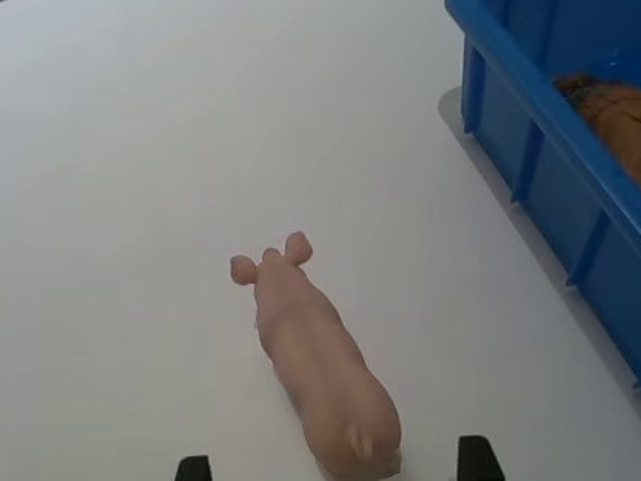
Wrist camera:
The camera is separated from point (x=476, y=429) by 216 millimetres.
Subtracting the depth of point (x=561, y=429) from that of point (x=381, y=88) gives 108 millimetres.
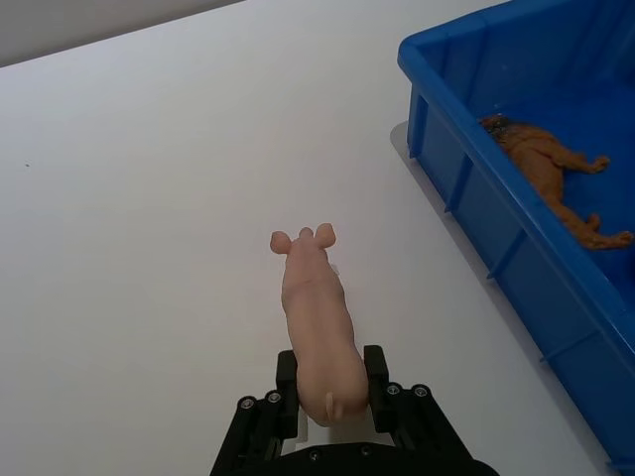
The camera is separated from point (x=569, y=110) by 259 millimetres.
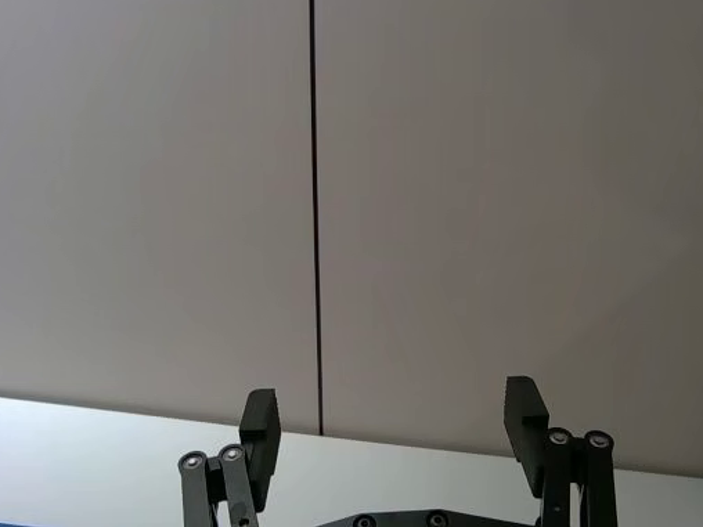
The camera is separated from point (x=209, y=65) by 478 millimetres.
